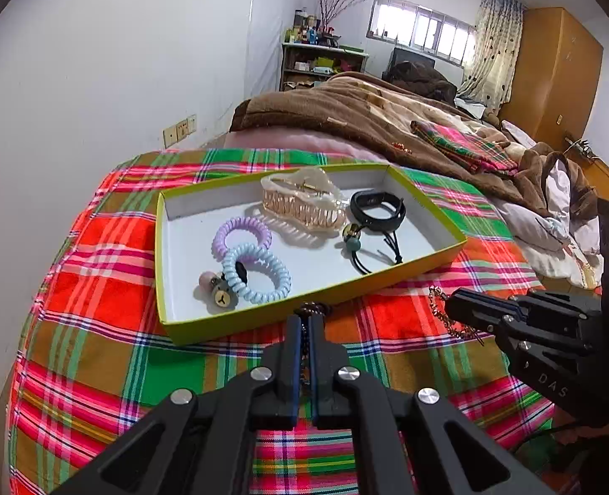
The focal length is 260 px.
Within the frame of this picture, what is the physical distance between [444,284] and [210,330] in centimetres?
21.0

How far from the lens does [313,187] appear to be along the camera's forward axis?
9.99 inches

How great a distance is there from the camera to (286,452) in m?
0.116

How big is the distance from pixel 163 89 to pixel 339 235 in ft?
3.513

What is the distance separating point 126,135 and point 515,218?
4.148ft

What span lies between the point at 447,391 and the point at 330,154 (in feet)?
1.150

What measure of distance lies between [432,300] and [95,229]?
35.2 centimetres

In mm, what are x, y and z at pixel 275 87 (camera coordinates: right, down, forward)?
(-250, -1427, 1971)

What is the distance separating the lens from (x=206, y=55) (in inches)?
38.40

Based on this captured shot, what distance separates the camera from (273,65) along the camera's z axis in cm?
174.2

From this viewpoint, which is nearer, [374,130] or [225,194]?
[225,194]

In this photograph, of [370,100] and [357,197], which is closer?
[357,197]

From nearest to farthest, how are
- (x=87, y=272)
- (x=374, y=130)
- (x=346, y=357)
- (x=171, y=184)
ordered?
(x=346, y=357) → (x=87, y=272) → (x=171, y=184) → (x=374, y=130)

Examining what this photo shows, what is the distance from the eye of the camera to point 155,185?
0.280 m

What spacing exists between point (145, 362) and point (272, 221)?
0.173 metres

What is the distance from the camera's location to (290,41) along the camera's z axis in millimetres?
1730

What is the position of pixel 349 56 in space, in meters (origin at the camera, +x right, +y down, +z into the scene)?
(0.406, -1.709, 1.827)

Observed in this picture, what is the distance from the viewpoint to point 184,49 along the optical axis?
812mm

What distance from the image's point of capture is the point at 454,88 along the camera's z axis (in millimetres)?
1778

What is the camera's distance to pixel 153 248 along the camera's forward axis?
0.692ft

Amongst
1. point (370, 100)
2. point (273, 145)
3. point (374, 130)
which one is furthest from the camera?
point (370, 100)

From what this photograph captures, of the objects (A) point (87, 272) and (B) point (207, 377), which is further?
(A) point (87, 272)

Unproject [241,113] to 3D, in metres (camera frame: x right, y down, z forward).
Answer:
(-0.136, -0.291, 0.495)
